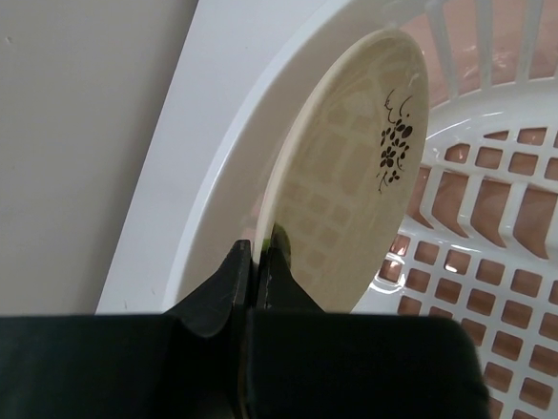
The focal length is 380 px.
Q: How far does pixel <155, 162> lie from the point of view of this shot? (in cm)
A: 45.2 centimetres
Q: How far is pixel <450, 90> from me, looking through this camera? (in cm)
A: 25.9 centimetres
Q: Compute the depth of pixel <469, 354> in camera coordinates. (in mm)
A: 33 millimetres
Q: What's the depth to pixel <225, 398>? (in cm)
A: 6.4 centimetres
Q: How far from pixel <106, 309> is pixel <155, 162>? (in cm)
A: 19.3 centimetres
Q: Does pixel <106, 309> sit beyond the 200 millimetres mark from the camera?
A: Yes
